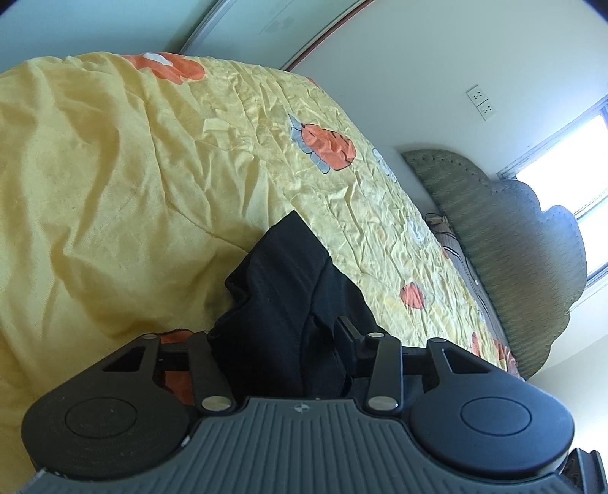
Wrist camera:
Q: Less than 400 mm from the camera: is that where pixel (461,285) is?
A: no
Q: Less than 400 mm from the camera: is that where pixel (176,181) is?
A: yes
Q: Less than 2000 mm from the camera: is that where pixel (363,98) is?
A: yes
Q: Less than 400 mm from the camera: is that where pixel (135,108) is?
A: yes
Q: Less than 800 mm from the camera: is that where pixel (258,73) is?
A: yes
Q: Less than 200 mm from the camera: is that where pixel (71,277) is?
A: yes
